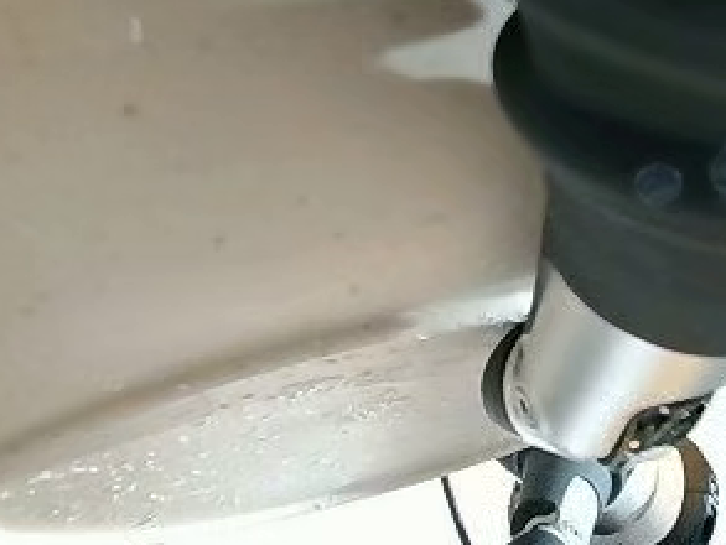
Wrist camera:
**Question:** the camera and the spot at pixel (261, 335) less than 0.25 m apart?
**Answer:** Yes.

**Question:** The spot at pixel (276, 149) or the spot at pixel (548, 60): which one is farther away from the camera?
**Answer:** spot at pixel (276, 149)

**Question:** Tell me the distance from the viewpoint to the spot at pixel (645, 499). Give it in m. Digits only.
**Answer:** 0.363

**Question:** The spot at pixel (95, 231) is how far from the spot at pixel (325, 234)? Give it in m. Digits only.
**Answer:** 0.031

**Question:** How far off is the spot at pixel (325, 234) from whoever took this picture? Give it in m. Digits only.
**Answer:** 0.108

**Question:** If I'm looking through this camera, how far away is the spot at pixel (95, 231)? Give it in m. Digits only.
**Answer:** 0.105

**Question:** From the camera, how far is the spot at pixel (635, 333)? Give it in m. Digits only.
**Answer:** 0.101

